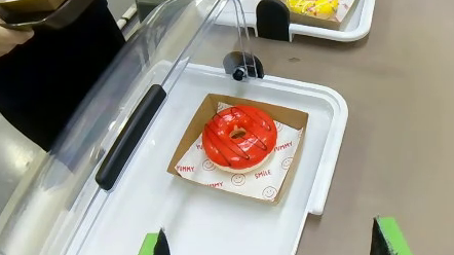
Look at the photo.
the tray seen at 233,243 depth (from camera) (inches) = 15.8
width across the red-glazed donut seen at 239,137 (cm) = 9.0
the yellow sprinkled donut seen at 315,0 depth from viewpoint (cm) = 61.1
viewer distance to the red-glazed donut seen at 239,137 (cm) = 45.4
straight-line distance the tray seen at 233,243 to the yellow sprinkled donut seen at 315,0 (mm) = 420
